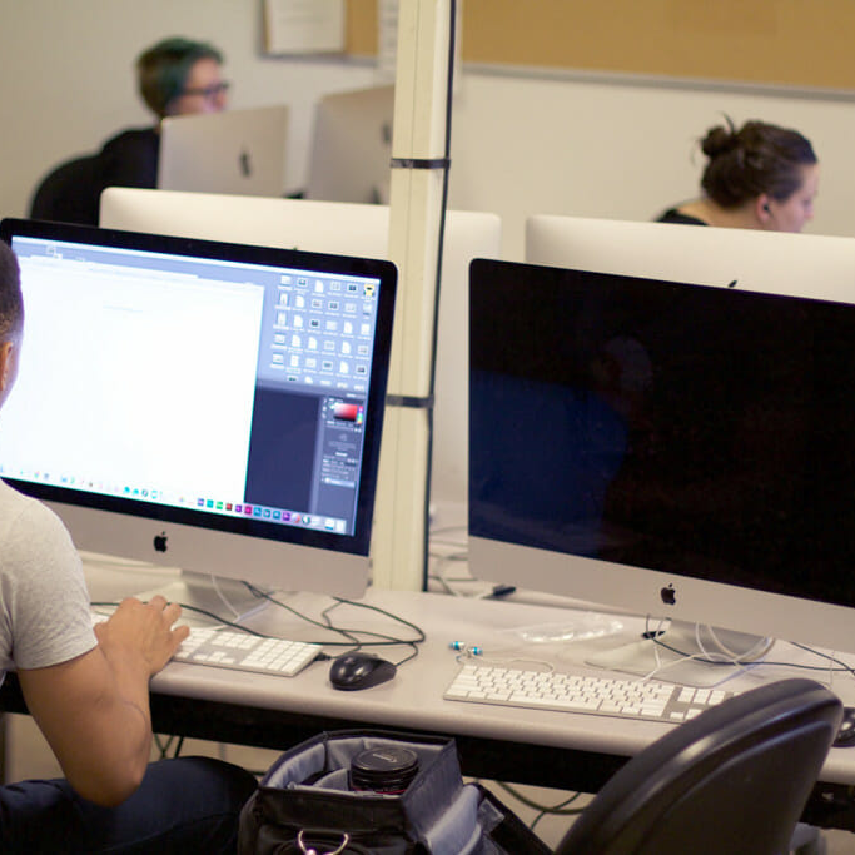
Along its longest axis, the white keyboard at (581, 694) measures 1.3 feet.
